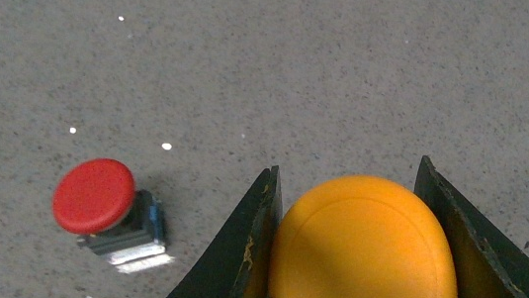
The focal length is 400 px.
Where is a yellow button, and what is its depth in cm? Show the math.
Position in the image: (362, 255)
Edge pixels: (272, 249), (449, 249)
Apparent size = 449 - 272 = 177 px
Actual size ≈ 3.4 cm
Distance from the camera = focal length * actual size / apparent size = 400 * 3.4 / 177 = 7.7 cm
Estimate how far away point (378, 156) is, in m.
0.29
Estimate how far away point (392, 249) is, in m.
0.07
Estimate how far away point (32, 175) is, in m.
0.27
